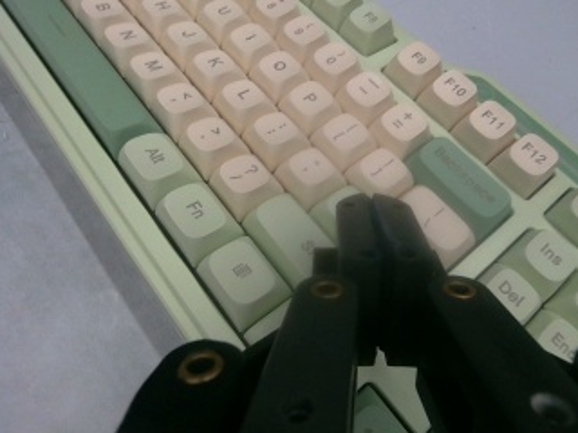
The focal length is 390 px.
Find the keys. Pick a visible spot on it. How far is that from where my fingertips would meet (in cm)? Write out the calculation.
Where the fingertips would meet: pixel (367, 239), depth ~ 11.2 cm
Keys: pixel (271, 136), depth ~ 13.0 cm
Forward = object depth - fingertip depth = 13.0 - 11.2 = 1.8 cm
Right of the fingertips ~ -3.0 cm
Down from the fingertips ~ -3.3 cm
Straight-line distance = sqrt(forward**2 + right**2 + down**2) = sqrt(1.8**2 + (-3.0)**2 + (-3.3)**2) = 4.8 cm
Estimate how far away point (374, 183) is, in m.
0.128
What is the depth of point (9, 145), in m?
0.145
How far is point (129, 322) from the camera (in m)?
0.122
